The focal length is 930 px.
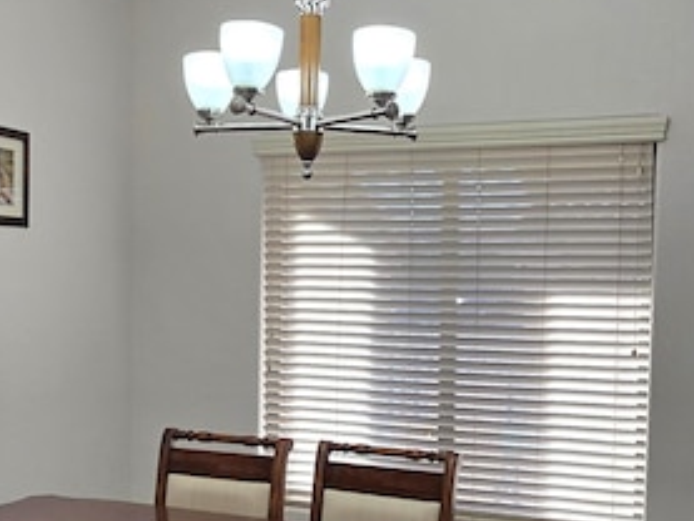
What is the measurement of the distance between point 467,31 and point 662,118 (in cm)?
77

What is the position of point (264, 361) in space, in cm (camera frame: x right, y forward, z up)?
(-34, 375, -42)

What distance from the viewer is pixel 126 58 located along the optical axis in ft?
12.8

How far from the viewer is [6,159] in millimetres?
3188

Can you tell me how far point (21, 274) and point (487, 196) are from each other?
1710 mm

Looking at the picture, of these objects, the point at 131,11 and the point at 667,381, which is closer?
the point at 667,381

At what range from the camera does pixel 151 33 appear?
3915 mm

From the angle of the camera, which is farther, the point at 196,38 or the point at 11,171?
the point at 196,38

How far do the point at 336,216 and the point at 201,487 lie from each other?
125 cm

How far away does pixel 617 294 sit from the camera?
3.29 meters

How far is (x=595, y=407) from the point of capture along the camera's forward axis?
332cm

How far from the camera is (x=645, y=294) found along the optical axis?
326cm

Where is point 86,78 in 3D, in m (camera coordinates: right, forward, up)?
(-1.02, 3.64, 0.71)

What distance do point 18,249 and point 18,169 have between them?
0.28 meters

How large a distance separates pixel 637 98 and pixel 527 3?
0.52 m

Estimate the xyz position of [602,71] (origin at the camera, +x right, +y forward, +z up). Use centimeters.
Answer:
(88, 329, 65)

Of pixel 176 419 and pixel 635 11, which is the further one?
pixel 176 419

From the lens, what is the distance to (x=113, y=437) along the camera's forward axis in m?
3.78

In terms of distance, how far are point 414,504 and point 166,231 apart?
175cm

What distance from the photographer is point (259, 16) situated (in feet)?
12.3

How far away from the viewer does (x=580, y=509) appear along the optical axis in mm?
3326
